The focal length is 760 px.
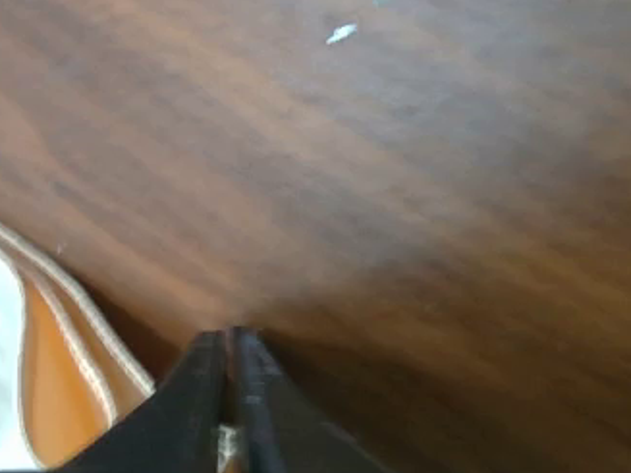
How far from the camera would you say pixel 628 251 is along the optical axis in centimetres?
10.0

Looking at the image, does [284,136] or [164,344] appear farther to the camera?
[164,344]

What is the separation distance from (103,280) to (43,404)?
1.99 inches

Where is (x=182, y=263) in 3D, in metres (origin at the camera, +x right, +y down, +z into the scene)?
(-0.028, 0.006, 0.154)

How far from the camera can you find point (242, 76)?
126 mm

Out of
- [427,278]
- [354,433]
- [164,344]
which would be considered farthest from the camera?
[164,344]

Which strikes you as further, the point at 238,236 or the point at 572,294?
the point at 238,236

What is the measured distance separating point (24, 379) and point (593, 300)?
15.3 centimetres

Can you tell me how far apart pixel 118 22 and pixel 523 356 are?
0.301 ft

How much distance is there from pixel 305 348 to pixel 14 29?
9.3 cm

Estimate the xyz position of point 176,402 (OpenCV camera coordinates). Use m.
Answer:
(-0.020, 0.023, 0.105)

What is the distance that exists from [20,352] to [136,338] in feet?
0.144

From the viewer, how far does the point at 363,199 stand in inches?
4.77

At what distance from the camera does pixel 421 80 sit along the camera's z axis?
0.108 meters

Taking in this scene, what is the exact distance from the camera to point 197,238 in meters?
0.148

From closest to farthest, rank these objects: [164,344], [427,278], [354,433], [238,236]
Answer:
1. [354,433]
2. [427,278]
3. [238,236]
4. [164,344]

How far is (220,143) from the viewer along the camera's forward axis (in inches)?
5.32

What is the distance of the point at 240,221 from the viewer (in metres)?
0.140

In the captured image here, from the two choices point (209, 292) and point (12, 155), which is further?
point (12, 155)

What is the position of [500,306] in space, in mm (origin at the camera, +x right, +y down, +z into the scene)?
(27, 10, 113)

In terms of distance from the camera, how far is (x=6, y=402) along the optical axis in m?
0.220

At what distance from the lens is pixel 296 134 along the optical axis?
0.124 m

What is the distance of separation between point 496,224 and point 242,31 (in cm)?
5.1
